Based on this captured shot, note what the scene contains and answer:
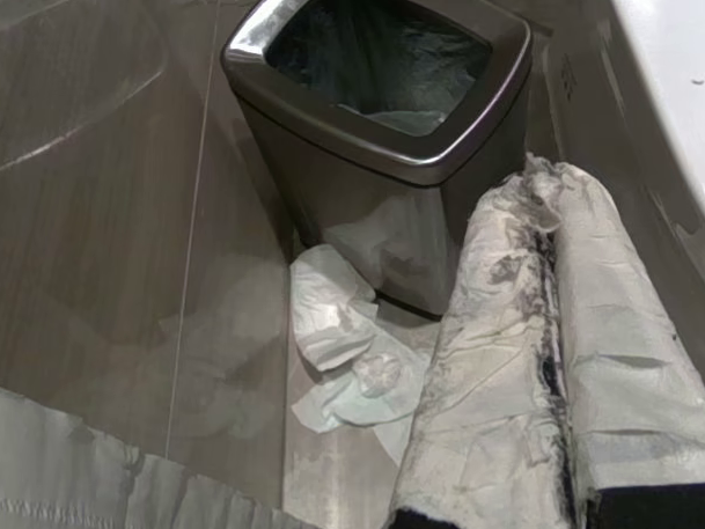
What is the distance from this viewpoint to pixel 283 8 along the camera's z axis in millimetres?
640

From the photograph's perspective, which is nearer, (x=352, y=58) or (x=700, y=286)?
(x=700, y=286)

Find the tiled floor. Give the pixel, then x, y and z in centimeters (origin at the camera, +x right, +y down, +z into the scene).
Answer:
(15, 103), at (-13.8, -6.8, 33.7)

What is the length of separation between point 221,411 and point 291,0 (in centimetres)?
33.9

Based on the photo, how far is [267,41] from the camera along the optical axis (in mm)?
621

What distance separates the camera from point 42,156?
356 millimetres

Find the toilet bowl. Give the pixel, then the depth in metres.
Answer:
[653, 43], 0.417 metres

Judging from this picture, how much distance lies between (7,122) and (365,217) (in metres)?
0.37

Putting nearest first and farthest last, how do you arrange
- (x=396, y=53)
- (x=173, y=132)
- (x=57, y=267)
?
(x=57, y=267) < (x=173, y=132) < (x=396, y=53)

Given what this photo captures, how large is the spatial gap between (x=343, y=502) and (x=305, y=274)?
232 mm

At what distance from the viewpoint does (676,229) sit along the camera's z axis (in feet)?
1.31

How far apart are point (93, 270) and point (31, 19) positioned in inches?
4.70

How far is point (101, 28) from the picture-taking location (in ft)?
1.41

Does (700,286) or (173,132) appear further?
(173,132)

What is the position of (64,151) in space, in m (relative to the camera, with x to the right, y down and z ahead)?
(-0.132, -0.054, 0.378)

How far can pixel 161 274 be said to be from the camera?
48.6 centimetres

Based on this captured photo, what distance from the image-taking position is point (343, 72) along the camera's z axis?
721mm

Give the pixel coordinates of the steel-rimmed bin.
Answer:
(381,119)

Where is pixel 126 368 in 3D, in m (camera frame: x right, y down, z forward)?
(-0.117, 0.054, 0.430)

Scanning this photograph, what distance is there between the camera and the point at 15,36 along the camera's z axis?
34.1 cm
